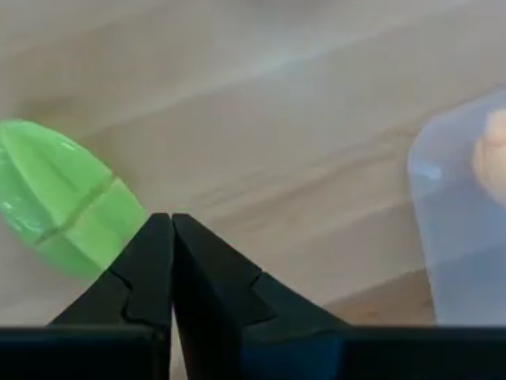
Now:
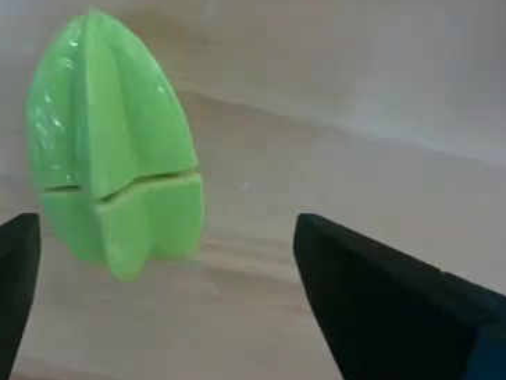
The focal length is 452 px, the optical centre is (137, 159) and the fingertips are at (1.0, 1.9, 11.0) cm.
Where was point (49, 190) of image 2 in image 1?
[37, 242]
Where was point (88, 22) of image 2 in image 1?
[0, 131]
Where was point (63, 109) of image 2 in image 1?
[13, 188]
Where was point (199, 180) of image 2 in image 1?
[120, 182]
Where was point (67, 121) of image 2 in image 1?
[20, 193]
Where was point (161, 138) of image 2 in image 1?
[78, 168]
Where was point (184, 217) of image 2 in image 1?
[126, 209]
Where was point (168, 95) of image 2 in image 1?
[70, 145]
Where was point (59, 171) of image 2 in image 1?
[32, 226]
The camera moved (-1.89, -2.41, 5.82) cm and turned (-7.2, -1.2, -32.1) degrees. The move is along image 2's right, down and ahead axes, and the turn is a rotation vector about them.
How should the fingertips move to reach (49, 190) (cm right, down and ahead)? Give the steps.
In image 1: (37, 242)
Lens distortion: small
Without the rotation = (37, 242) rotated by (7.2, 1.2, 32.1) degrees = (34, 125)
Shift in y = 125 - 190 = -65 px
Pixels from centre = 125 - 159 = -34 px
Depth = (focal length × move down - pixels from centre × move ahead) / shift = (452 × (-2.41) - (-34) × 5.82) / (-65) = (-1089.32 - (-197.88)) / (-65) = -891.44 / (-65) = 13.7 cm
Right of the camera = (x - centre x) × depth / focal length = (49 - 137) × 13.7 / 452 = -2.7 cm
Down from the camera = (y - centre y) × depth / focal length = (190 - 159) × 13.7 / 452 = 0.9 cm
Offset = (right, down, depth) - fingertips = (-2.7, 0.9, 13.7) - (1.0, 1.9, 11.0) = (-3.7, -1.0, 2.7) cm
Would closing now pinch that exact spot? no
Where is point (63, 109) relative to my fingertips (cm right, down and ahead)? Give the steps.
In image 1: (13, 188)
Lens distortion: small
Without the rotation = (13, 188) rotated by (7.2, 1.2, 32.1) degrees = (41, 66)
Shift in y = 66 - 109 = -43 px
Pixels from centre = 66 - 159 = -93 px
Depth = (focal length × move down - pixels from centre × move ahead) / shift = (452 × (-2.41) - (-93) × 5.82) / (-43) = (-1089.32 - (-541.26)) / (-43) = -548.06 / (-43) = 12.7 cm
Right of the camera = (x - centre x) × depth / focal length = (63 - 137) × 12.7 / 452 = -2.1 cm
Down from the camera = (y - centre y) × depth / focal length = (109 - 159) × 12.7 / 452 = -1.4 cm
Offset = (right, down, depth) - fingertips = (-2.1, -1.4, 12.7) - (1.0, 1.9, 11.0) = (-3.1, -3.3, 1.7) cm
Would closing now pinch that exact spot? no
